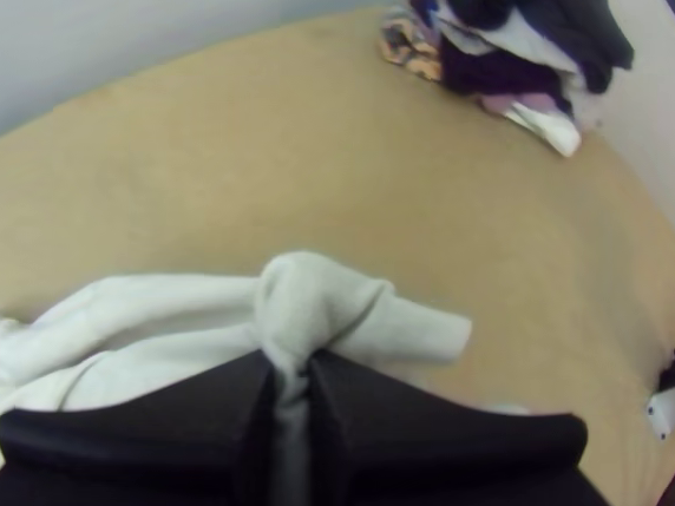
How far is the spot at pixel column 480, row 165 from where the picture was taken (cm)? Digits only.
43.1
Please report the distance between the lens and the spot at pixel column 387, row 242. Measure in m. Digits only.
0.359
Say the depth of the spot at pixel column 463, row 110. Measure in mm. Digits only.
474
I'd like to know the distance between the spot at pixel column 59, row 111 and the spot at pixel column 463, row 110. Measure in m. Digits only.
0.491
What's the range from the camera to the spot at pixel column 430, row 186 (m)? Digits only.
0.400
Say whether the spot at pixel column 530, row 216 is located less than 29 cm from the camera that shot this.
No.
